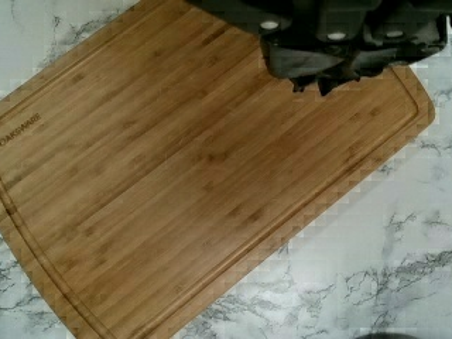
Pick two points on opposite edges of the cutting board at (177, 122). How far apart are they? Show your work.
Physical span ~ 29.1 cm
Endpoints: (101, 28), (277, 247)
Apparent span = sqrt((277 - 101)**2 + (247 - 28)**2) = 281 px
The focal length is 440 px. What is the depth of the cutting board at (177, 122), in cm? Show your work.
Depth = focal length * physical span / apparent span = 440 * 29.1 / 281 = 45.6 cm
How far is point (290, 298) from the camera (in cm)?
41.4
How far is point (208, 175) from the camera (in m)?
0.42
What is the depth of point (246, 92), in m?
0.44
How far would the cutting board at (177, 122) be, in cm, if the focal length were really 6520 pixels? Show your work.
Depth = focal length * physical span / apparent span = 6520 * 29.1 / 281 = 675.2 cm
